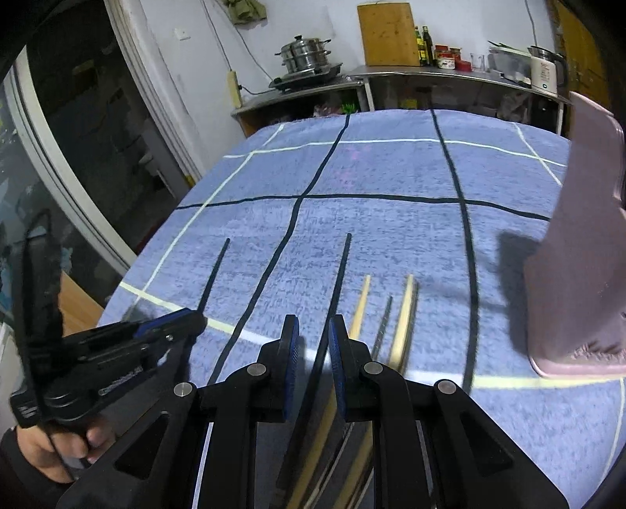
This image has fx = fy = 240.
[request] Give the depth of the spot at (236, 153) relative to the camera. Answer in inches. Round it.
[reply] ~17 in
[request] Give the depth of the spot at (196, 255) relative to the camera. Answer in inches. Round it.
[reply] ~10 in
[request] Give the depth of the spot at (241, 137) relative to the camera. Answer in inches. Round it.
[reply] ~48 in
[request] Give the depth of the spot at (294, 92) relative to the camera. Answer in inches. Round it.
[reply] ~37 in
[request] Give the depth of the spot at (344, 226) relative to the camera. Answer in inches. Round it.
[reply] ~8 in
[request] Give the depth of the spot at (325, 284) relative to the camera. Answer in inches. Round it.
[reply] ~7 in
